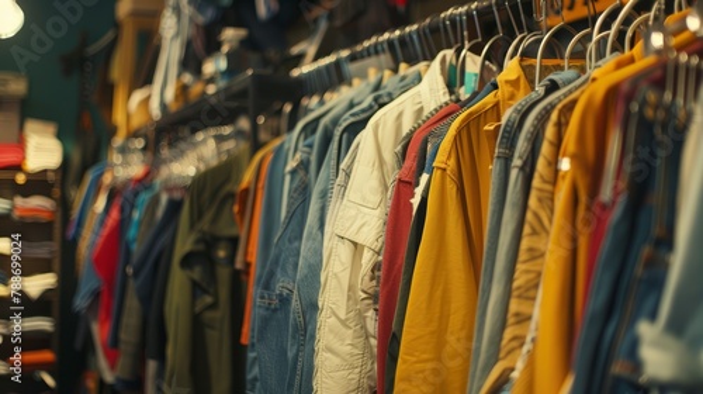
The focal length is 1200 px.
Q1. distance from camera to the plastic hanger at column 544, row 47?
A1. 1.94 m.

